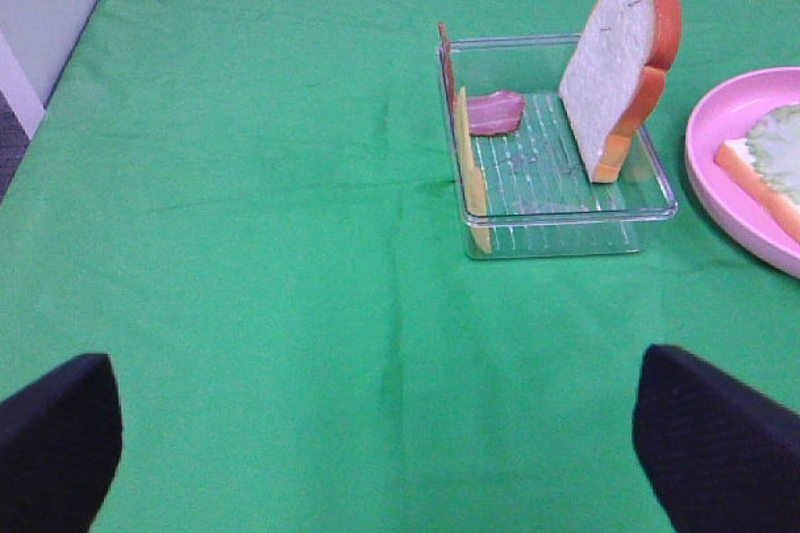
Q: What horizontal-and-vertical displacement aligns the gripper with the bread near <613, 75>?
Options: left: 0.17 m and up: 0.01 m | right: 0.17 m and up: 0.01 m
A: right: 0.17 m and up: 0.01 m
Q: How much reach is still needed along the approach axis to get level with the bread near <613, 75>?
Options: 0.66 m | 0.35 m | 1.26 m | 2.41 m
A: 0.35 m
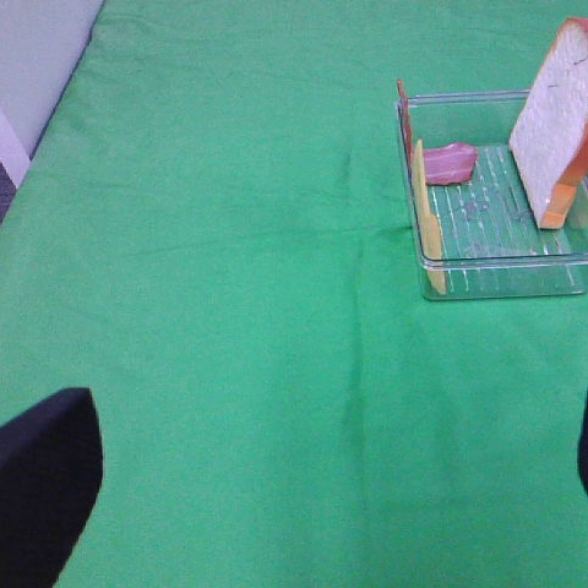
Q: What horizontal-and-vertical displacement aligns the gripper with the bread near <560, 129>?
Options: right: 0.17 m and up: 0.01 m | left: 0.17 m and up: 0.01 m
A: right: 0.17 m and up: 0.01 m
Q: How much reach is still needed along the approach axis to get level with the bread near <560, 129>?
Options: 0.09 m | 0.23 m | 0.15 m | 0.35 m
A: 0.35 m
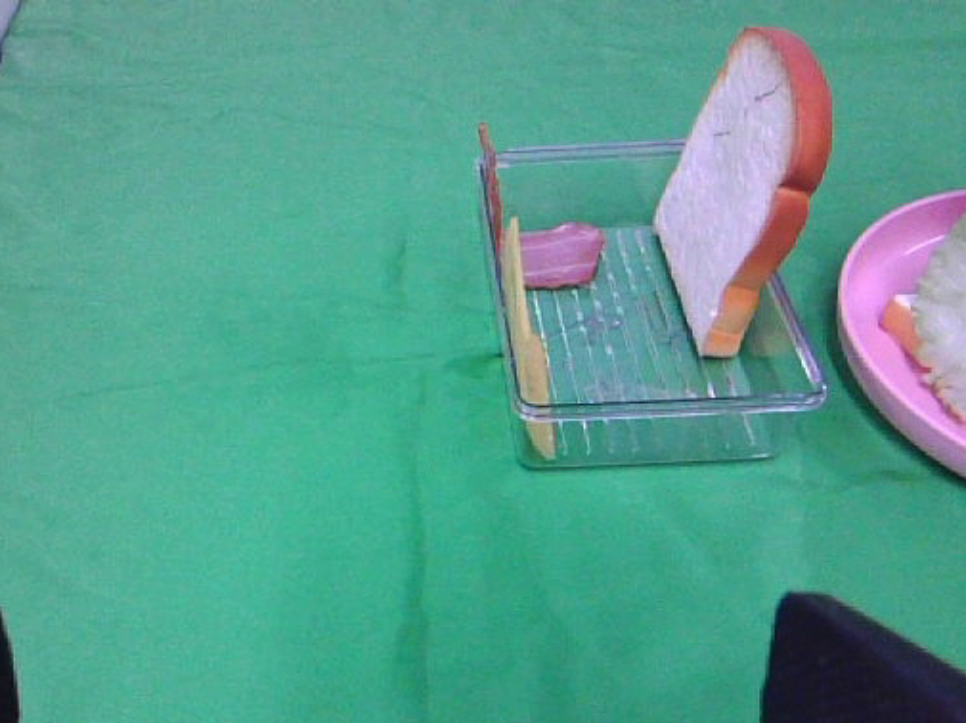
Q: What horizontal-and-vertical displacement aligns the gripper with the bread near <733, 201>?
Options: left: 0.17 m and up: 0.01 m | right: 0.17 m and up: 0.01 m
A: right: 0.17 m and up: 0.01 m
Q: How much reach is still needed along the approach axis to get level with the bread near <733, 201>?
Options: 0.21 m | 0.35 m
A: 0.35 m
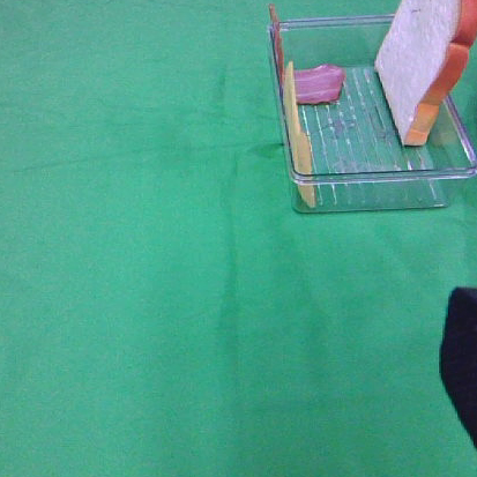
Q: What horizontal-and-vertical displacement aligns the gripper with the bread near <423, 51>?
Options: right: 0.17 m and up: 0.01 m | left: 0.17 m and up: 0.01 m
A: right: 0.17 m and up: 0.01 m
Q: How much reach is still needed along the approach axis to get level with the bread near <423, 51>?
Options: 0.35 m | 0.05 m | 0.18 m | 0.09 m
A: 0.35 m
